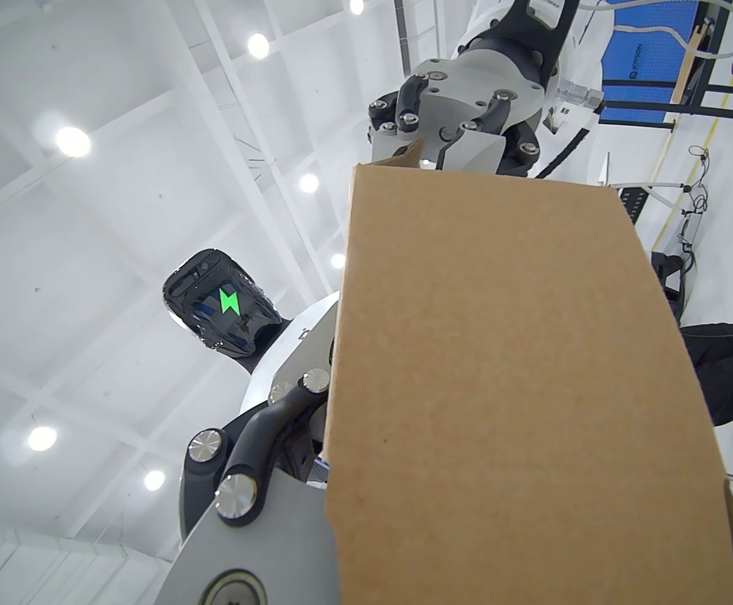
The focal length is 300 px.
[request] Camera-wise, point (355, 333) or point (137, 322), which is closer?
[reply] point (355, 333)
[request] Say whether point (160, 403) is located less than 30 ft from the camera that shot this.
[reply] yep
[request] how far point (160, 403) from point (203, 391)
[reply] about 1.8 ft
